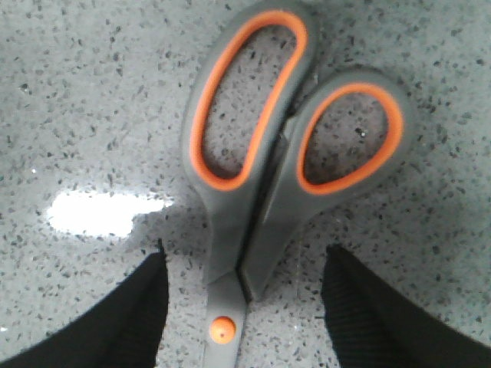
Along the gripper's pointing direction, the scissors lies ahead of the fingertips by 0.03 metres.
